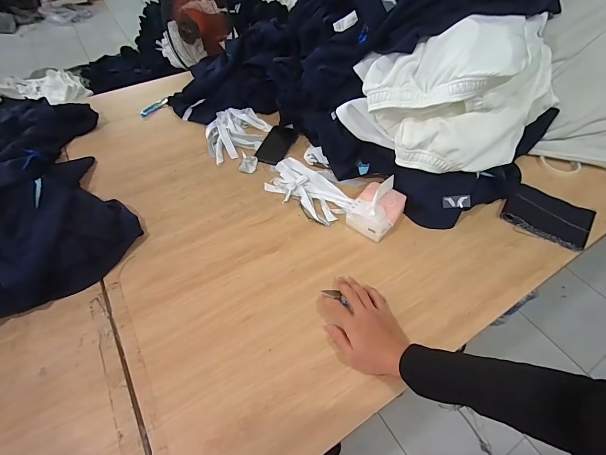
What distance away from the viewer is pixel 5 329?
58.8 cm

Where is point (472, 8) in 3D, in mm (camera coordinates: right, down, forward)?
(330, -426, 632)

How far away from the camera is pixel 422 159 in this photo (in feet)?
2.292

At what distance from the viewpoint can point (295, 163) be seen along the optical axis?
0.866 metres

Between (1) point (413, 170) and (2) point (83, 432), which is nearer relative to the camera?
(2) point (83, 432)

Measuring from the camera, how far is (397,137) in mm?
699

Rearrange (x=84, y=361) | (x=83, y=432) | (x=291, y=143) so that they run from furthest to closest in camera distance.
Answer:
(x=291, y=143) > (x=84, y=361) > (x=83, y=432)

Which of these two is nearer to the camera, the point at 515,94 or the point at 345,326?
the point at 345,326

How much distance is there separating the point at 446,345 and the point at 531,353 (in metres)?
1.124

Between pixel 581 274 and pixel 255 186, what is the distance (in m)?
1.694

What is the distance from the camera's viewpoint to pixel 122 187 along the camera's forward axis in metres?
0.809

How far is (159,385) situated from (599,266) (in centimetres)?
198.6

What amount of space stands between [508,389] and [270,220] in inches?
20.85

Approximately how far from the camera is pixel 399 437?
3.924 ft

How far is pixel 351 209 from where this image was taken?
2.342ft

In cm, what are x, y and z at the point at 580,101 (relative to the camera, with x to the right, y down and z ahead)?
(74.6, -33.8, 87.5)

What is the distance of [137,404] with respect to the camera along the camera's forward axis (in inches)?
20.25

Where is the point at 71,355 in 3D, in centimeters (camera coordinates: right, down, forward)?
(-40.2, 22.2, 55.8)

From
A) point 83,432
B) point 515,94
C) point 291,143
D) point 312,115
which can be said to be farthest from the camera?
point 291,143

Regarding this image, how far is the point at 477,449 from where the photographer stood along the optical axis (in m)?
1.167

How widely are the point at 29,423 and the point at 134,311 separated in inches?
8.27

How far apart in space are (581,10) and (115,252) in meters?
1.384

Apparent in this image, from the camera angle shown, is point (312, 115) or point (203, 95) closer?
point (312, 115)
